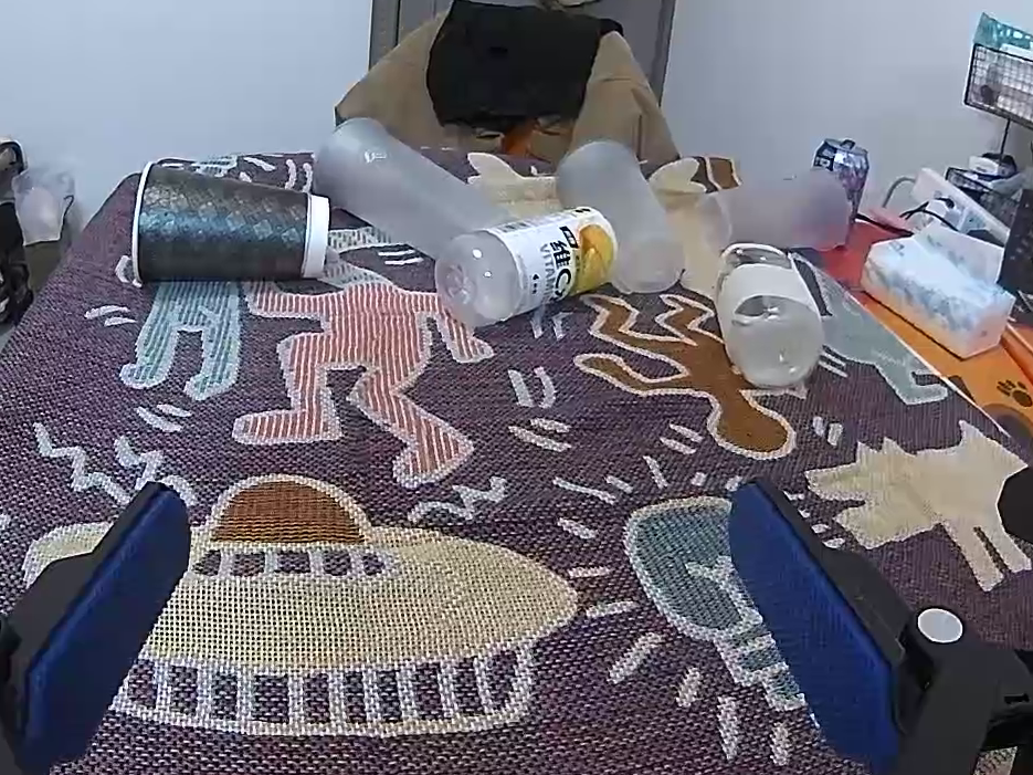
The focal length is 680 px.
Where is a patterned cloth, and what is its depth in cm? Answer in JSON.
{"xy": [459, 718], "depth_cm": 21.0}
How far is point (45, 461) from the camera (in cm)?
28.6
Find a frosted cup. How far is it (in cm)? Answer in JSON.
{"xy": [600, 174], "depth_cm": 58.5}
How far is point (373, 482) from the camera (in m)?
0.32
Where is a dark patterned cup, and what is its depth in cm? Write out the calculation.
Location: (194, 229)
Opposite edges: (226, 279), (233, 179)
Size in the image = √((233 − 226)² + (279 − 179)²) = 100 px
Actual size ≈ 7.0 cm
Distance = focal length × actual size / size in the image = 680 × 7.0 / 100 = 47.6 cm
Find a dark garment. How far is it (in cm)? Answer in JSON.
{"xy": [502, 69], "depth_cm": 112.0}
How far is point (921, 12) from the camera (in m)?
0.96
